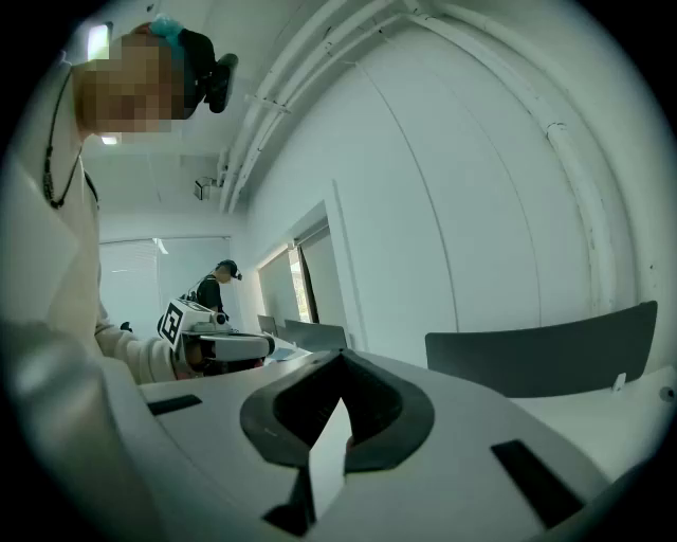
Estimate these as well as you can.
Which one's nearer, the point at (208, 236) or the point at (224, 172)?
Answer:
The closer one is the point at (224, 172).
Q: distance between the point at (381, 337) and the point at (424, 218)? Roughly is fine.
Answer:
That's roughly 59 cm.
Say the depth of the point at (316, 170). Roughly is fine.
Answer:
Around 103 cm.
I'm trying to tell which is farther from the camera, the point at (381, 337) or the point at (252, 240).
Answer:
That would be the point at (252, 240).
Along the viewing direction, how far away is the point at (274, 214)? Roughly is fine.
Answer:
The camera is 156 cm from the point at (274, 214).
